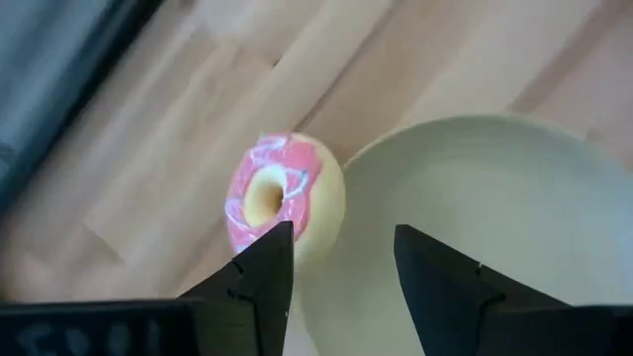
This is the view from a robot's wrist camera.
> In this image, is the cream plate at (475,198) less than 26 centimeters from the tips of the fingers? Answer in JSON.
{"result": true}
